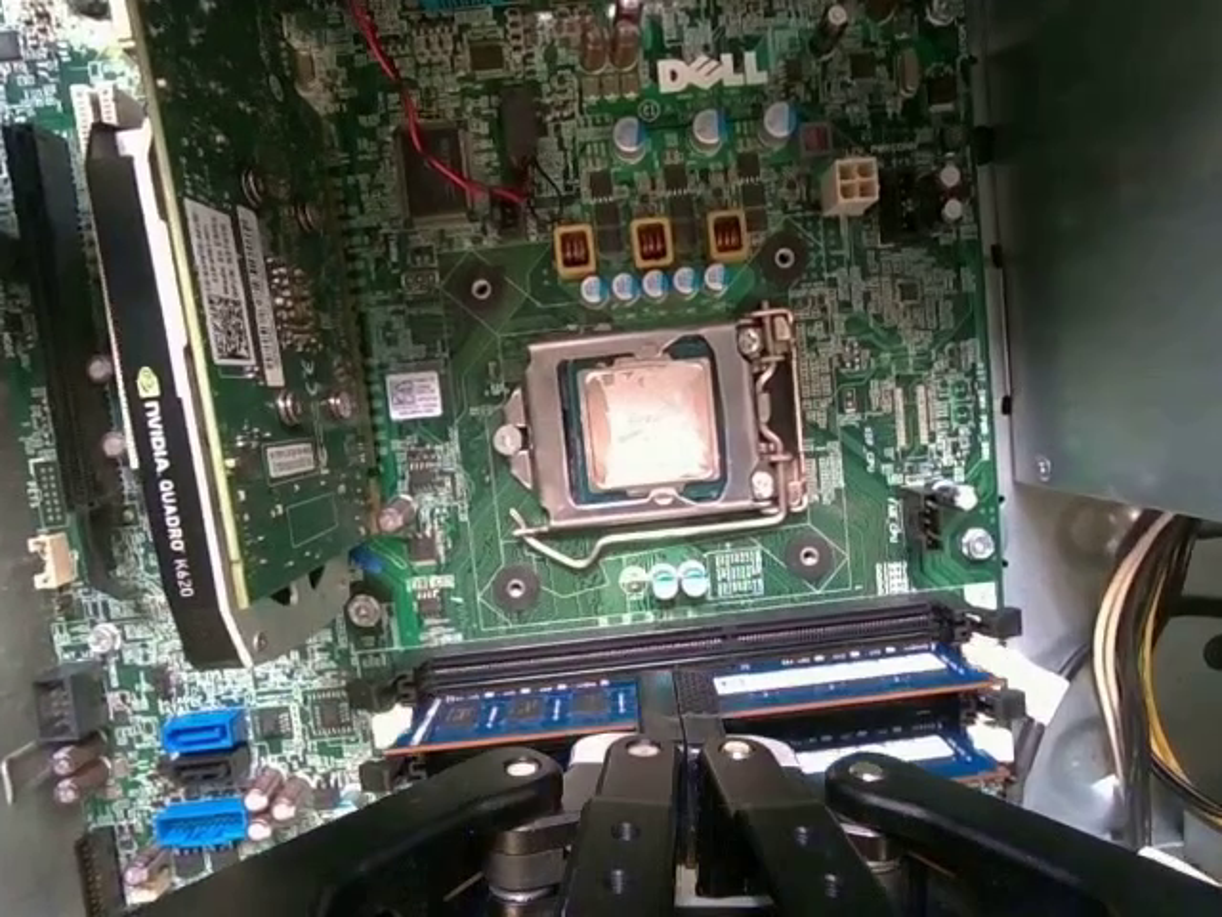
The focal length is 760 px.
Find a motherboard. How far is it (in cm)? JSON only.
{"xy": [579, 329], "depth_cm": 18.5}
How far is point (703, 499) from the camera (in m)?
0.187
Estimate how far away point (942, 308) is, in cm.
18.8
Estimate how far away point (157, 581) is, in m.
0.191
